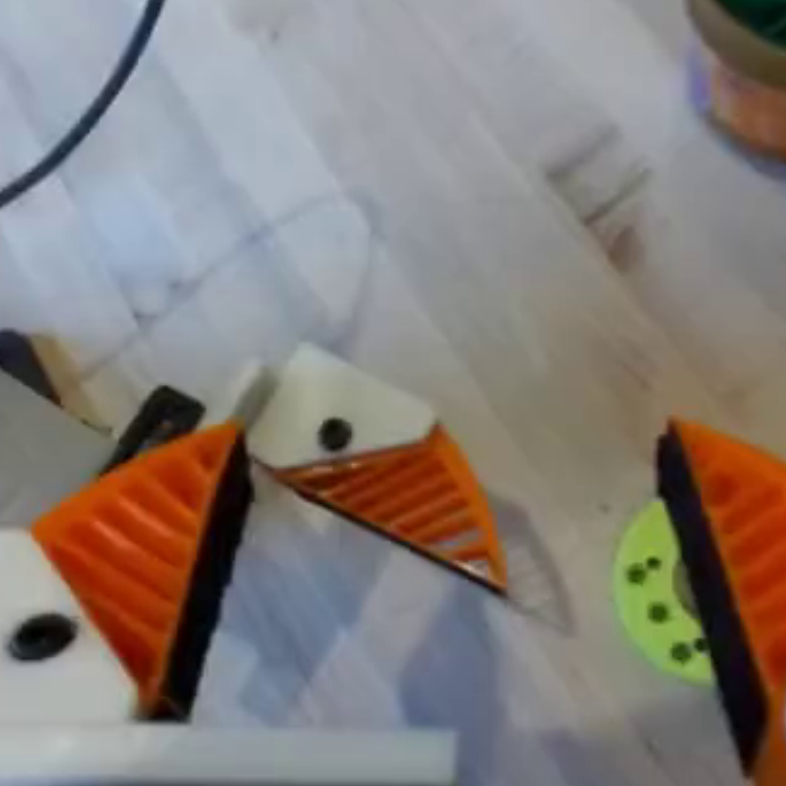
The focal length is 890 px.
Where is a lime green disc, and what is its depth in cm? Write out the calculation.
Pixel: (658, 619)
Endpoints: (631, 523), (674, 674)
Apparent span = sqrt((674 - 631)^2 + (674 - 523)^2) = 157 px
Actual span: about 6.8 cm
Depth = focal length * actual span / apparent span = 890 * 6.8 / 157 = 38.5 cm
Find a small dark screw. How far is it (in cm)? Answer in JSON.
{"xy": [335, 435], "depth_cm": 28.0}
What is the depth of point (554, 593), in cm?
42.3
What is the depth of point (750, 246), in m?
0.444
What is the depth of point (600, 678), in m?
0.410
